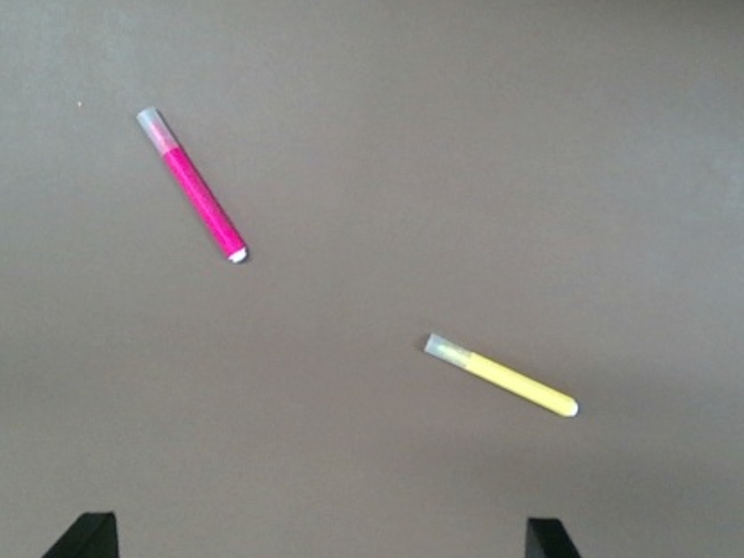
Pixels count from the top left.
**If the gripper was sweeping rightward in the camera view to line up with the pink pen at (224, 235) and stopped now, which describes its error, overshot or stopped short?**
overshot

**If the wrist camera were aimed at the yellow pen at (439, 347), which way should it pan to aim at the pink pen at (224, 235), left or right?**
left

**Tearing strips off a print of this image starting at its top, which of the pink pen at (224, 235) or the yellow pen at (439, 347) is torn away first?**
the pink pen

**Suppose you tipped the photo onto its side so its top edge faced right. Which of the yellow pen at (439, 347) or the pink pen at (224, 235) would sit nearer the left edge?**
the yellow pen

